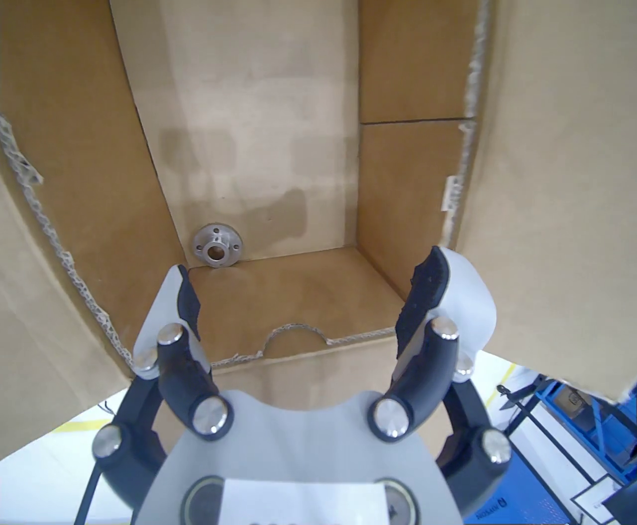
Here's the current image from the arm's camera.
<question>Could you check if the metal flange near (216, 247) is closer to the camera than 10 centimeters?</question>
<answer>no</answer>
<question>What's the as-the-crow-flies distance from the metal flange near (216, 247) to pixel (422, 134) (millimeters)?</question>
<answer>233 millimeters</answer>
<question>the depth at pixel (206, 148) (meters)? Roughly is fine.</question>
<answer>0.23 meters</answer>
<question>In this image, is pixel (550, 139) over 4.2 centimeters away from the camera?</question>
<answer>yes</answer>
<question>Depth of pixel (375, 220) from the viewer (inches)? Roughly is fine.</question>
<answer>10 inches</answer>
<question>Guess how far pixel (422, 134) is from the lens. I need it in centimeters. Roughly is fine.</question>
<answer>16 centimeters</answer>
